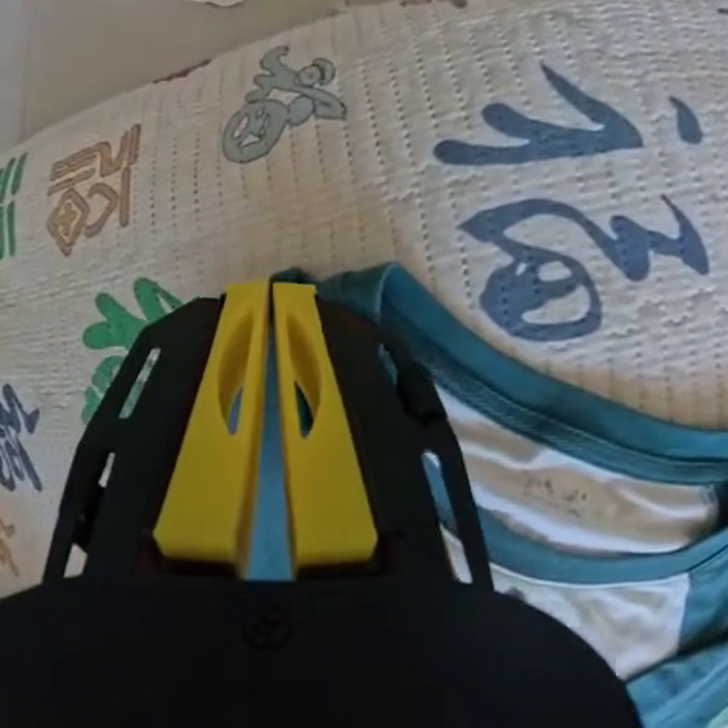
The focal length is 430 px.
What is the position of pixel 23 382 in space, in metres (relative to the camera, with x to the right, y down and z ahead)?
(-0.244, 0.023, 0.249)

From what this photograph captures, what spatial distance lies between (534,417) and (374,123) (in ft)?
0.503

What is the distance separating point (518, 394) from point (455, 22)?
0.183 metres

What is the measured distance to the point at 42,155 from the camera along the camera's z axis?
233 millimetres

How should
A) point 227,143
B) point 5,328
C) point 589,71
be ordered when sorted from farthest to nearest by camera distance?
point 5,328
point 227,143
point 589,71

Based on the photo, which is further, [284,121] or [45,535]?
[45,535]

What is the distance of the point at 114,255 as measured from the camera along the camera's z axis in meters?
0.222

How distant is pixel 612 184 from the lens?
0.167 metres

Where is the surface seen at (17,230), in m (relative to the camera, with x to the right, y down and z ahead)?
(-0.255, -0.092, 0.238)

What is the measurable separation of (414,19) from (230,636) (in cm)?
25.4

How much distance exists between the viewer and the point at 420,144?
0.182m

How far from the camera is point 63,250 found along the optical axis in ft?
0.752

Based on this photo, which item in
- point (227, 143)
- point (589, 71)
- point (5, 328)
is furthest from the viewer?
point (5, 328)

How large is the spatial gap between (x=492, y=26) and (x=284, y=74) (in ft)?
0.378

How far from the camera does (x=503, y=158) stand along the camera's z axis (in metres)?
0.175

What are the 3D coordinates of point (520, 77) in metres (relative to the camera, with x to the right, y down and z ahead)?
(0.080, -0.128, 0.168)

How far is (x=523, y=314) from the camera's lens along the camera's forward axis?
0.598ft

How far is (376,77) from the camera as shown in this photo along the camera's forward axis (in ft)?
0.604

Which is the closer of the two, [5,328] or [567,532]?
[567,532]

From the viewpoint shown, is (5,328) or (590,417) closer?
(590,417)

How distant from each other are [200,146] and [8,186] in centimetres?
19.0

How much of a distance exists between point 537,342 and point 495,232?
5.1cm

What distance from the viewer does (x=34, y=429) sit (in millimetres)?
251
